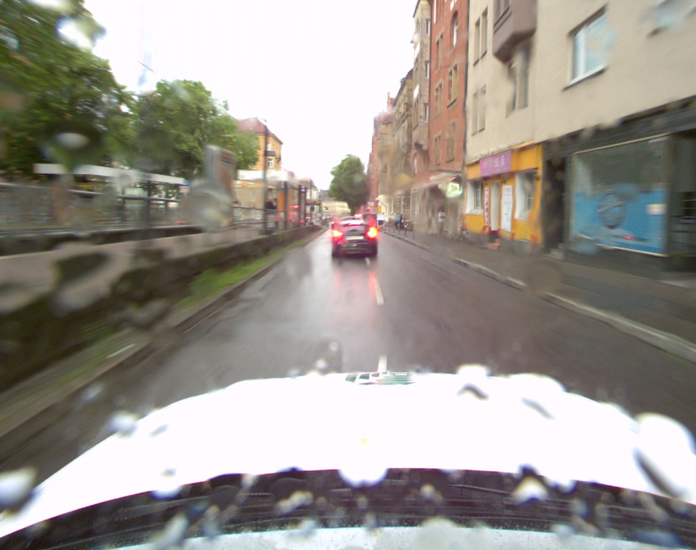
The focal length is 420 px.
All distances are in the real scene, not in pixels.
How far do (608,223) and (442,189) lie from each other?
1707cm

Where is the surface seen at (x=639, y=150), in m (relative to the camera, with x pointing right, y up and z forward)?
(6.99, 2.92, 9.26)

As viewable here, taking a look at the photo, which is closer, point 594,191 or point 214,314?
point 214,314

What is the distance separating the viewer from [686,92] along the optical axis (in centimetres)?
652

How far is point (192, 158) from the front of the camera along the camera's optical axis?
4393 cm

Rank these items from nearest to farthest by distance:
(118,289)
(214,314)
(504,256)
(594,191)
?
(118,289) → (214,314) → (594,191) → (504,256)

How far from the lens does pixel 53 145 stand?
87.5 ft

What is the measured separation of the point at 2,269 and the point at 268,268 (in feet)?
21.9

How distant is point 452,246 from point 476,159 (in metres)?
4.39

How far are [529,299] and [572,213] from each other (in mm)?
4545

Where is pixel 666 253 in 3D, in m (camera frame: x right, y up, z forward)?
(6.30, 0.42, 7.88)

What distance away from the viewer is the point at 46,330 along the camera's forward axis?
394 centimetres

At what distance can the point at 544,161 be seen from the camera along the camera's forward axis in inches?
483

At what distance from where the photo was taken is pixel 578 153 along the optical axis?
1041 centimetres

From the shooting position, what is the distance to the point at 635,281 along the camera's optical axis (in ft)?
27.0

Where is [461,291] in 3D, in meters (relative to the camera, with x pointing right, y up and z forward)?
(2.40, -0.33, 8.75)

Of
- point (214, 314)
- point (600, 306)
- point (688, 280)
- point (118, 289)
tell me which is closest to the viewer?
point (118, 289)

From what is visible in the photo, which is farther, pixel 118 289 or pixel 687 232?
pixel 687 232

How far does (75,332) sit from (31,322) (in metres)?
0.74

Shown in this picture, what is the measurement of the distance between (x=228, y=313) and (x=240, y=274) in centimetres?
313

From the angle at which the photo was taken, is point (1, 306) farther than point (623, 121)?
No

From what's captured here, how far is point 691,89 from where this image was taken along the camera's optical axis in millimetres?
6446

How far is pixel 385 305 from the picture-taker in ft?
24.9
